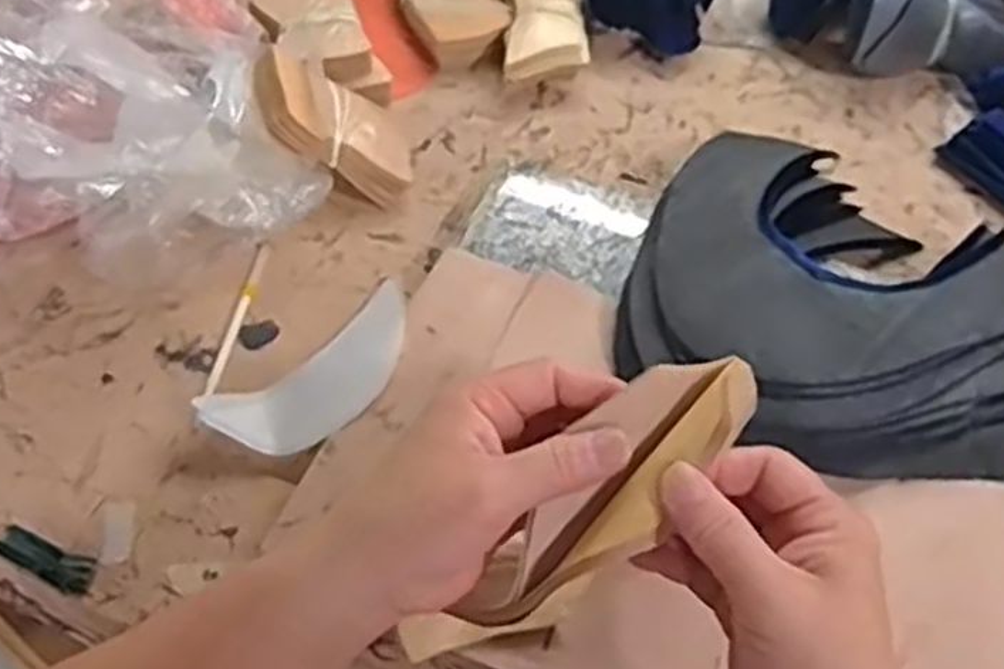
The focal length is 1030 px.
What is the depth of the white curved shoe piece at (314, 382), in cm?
56.2
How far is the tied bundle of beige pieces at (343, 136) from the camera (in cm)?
63.4
